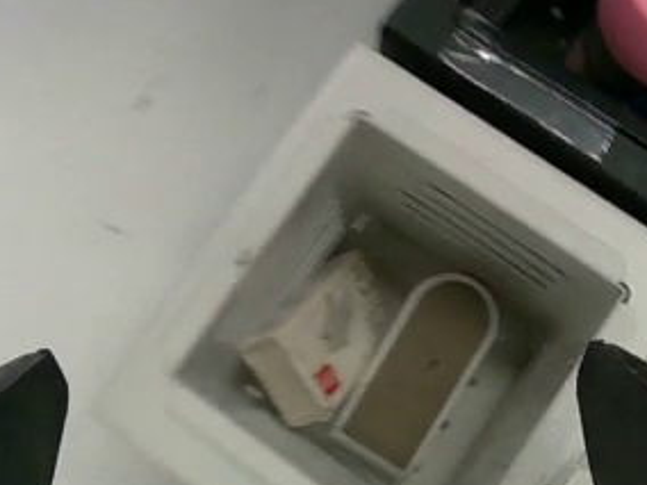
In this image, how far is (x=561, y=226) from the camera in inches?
8.02

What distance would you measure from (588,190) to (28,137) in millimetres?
228

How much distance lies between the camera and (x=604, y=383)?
133 millimetres

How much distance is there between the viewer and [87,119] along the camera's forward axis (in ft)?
1.15

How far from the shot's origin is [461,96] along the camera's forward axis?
0.22 meters

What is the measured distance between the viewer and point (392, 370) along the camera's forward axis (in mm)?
292

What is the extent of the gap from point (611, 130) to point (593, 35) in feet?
0.10

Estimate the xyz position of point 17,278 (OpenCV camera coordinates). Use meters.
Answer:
(-0.114, 0.014, 0.339)

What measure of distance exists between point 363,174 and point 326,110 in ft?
0.11

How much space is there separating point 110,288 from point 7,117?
80mm

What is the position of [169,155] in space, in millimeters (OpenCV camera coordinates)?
(-58, -33, 346)

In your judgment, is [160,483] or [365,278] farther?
[160,483]

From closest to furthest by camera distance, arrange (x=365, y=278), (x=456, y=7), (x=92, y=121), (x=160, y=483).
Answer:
(x=456, y=7) < (x=365, y=278) < (x=160, y=483) < (x=92, y=121)

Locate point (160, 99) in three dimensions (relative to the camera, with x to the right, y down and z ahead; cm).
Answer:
(-6.3, -5.5, 35.1)

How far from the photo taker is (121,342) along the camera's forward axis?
33.3 cm

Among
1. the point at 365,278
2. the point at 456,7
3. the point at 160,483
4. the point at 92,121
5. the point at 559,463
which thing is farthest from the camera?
the point at 92,121

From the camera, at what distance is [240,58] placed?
353mm

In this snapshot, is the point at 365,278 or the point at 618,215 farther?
the point at 365,278

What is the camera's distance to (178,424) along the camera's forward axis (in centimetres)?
20.1

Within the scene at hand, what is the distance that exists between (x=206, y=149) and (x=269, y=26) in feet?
0.18

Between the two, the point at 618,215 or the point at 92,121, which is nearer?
the point at 618,215

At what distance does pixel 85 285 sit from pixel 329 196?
14.1 centimetres

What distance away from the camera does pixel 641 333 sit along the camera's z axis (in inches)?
7.77
